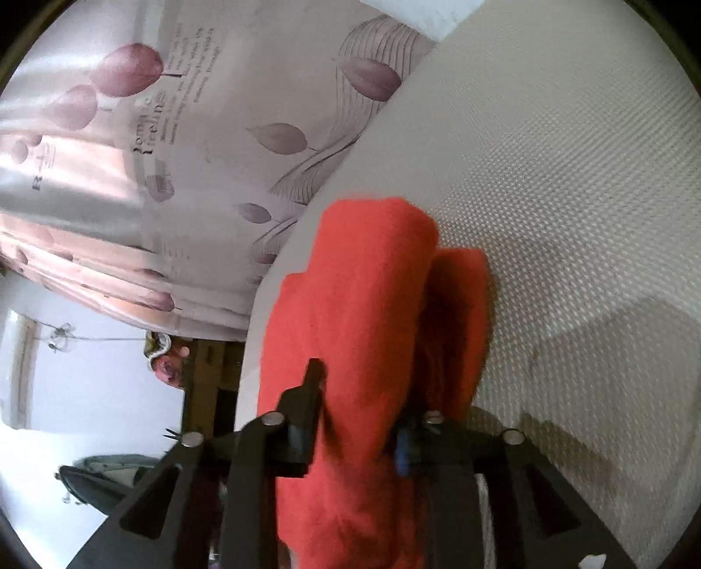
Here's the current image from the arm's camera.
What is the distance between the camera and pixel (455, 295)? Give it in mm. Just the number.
116

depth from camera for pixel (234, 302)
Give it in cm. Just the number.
90.9

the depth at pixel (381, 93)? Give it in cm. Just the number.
28.8

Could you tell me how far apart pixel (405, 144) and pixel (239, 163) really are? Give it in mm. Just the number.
275

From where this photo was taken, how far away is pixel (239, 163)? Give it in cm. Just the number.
36.7

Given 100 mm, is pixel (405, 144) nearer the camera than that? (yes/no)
No

